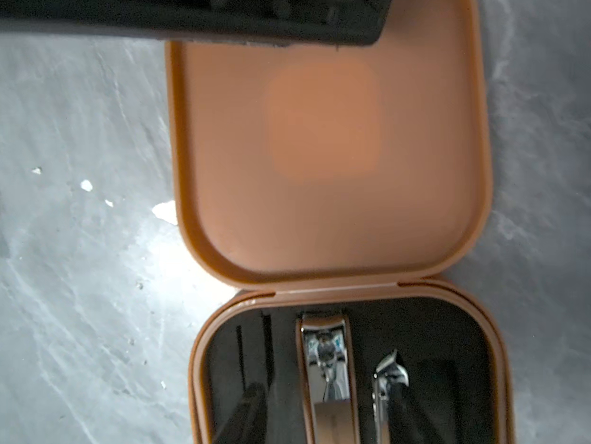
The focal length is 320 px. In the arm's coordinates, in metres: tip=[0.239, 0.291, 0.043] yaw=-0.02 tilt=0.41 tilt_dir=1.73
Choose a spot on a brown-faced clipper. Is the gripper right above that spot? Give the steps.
Brown-faced clipper: at (329, 346)
Where the gripper would land: (316, 379)
Error right in the picture: about 0.004 m
Error up in the picture: about 0.011 m
Picture right, in the arm's axes = (cos(yaw), sin(yaw)) = (cos(-0.02), sin(-0.02)) = (1.000, -0.020)
Picture up, in the arm's axes = (-sin(yaw), cos(yaw)) = (0.020, 1.000)
Move = error right * picture right + error up * picture up = 0.004 * (1.000, -0.020) + 0.011 * (0.020, 1.000) = (0.004, 0.011) m
Target = tip + move = (0.239, 0.291) + (0.004, 0.011) = (0.243, 0.302) m
Length of the move = sqrt(0.004^2 + 0.011^2) = 0.012 m
Lined up (within 0.02 m)? 0.012 < 0.02, so yes
